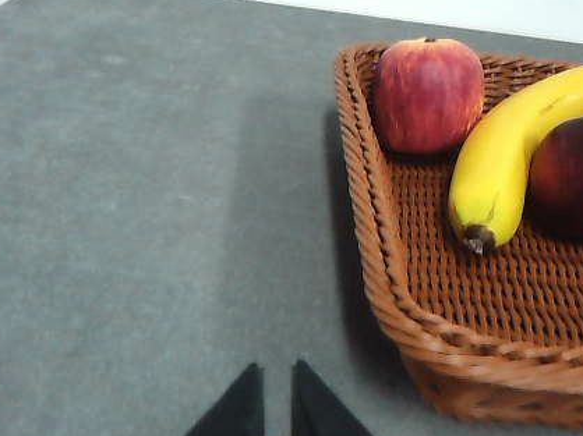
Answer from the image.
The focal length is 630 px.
<question>Determine the physical width of the apple located at (430, 78). I need it in mm. Roughly is fine.</question>
<answer>65</answer>
<question>What's the range from the camera to the wicker basket in mm? Roughly is fine.</question>
<answer>293</answer>
<question>What's the camera's distance to the banana in mm? Roughly is fine.</question>
<answer>327</answer>
